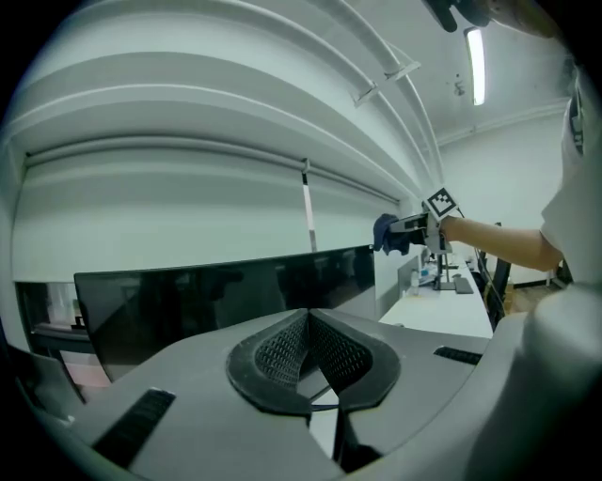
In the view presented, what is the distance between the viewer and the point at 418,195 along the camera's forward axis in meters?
2.239

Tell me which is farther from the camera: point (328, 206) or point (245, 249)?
point (328, 206)

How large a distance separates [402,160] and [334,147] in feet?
3.981

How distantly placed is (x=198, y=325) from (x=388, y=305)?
1.708m

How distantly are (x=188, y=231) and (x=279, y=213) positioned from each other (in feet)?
1.440

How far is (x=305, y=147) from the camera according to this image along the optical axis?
0.742 m

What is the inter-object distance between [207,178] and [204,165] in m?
0.073

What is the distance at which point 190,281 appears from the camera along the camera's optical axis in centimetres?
15.1

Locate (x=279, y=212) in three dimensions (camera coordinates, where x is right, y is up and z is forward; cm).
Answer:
(-13.4, 14.6, 74.5)

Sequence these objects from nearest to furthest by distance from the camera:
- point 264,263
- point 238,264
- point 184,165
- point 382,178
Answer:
point 238,264, point 264,263, point 184,165, point 382,178

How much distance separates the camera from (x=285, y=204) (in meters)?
0.775

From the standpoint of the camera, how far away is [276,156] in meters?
0.731

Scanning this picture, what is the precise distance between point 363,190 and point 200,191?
52.75 inches

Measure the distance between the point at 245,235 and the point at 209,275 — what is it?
0.481m

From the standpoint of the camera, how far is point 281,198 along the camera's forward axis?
0.764 metres

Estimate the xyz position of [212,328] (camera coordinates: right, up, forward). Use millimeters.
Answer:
(-128, -122, 157)

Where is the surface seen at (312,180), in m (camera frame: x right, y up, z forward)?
(0.053, 0.404, 0.927)

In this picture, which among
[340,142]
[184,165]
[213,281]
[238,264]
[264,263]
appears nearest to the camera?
[213,281]

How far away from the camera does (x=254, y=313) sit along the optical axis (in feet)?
0.643

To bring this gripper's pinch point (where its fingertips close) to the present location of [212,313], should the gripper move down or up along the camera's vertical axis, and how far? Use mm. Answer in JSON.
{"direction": "down", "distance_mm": 47}

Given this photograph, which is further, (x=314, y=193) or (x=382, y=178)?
(x=382, y=178)

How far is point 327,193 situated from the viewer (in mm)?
998

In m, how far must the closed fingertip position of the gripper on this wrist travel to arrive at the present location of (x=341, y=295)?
0.234

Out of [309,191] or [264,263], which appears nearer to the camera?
[264,263]

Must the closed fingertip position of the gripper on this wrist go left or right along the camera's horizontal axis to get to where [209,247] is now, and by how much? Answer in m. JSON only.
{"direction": "left", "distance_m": 0.401}

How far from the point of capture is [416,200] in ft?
6.809

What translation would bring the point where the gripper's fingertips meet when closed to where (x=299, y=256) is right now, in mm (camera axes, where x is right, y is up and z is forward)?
(-18, 24, 146)
